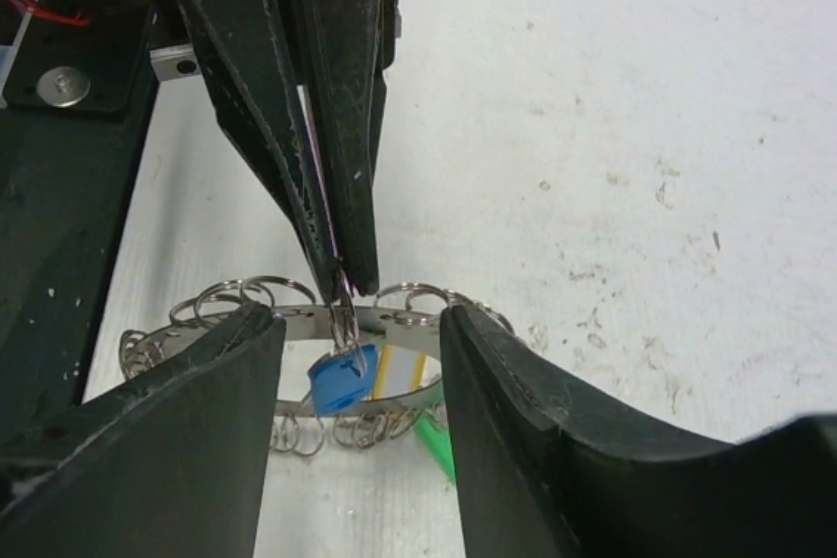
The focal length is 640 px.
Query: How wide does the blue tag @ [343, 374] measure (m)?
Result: 0.019 metres.
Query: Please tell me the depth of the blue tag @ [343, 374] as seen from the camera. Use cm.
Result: 17.9 centimetres.
